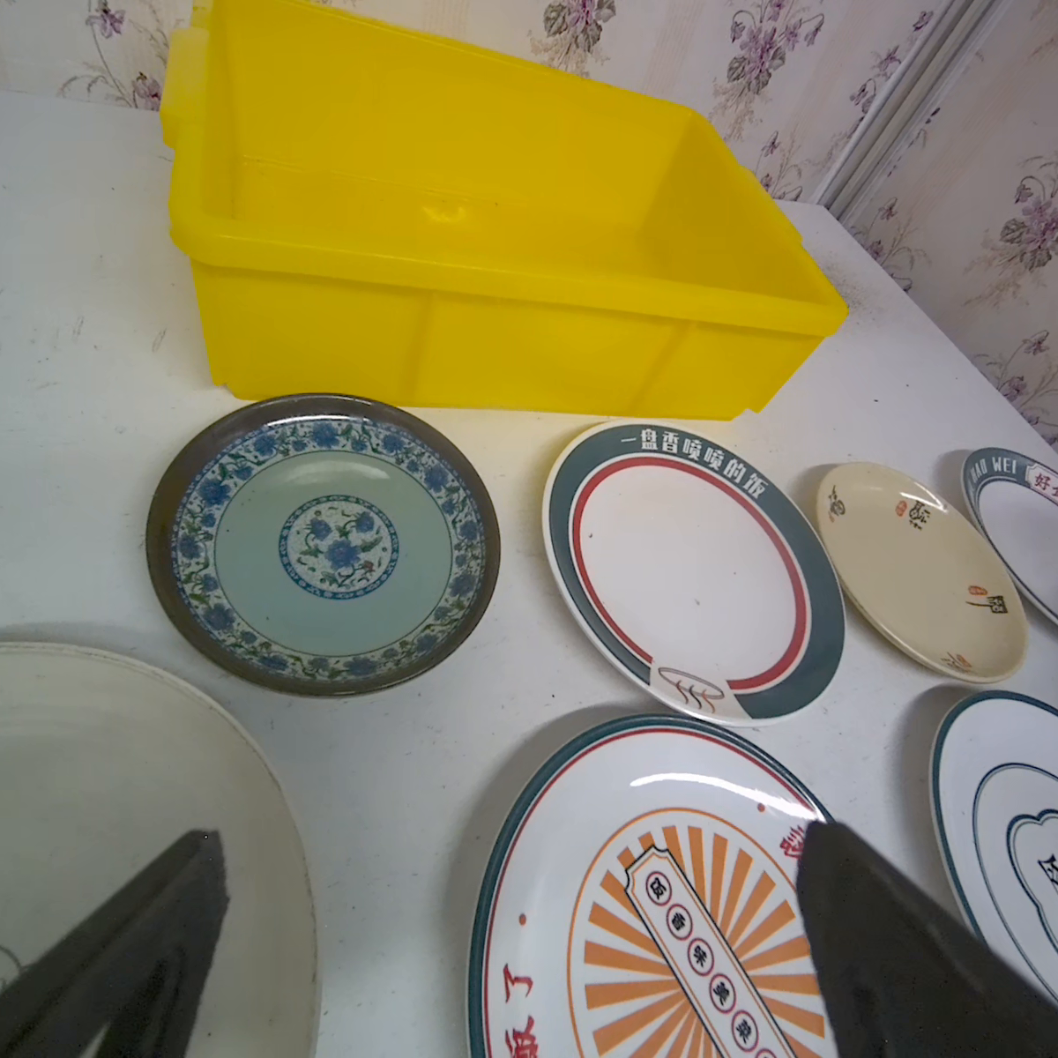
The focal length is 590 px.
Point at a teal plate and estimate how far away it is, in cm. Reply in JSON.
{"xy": [319, 523], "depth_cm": 27.9}
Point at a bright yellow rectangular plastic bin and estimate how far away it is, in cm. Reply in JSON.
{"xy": [460, 229], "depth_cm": 44.9}
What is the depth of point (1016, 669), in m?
0.35
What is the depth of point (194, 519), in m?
0.26
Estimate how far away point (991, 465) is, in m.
0.49
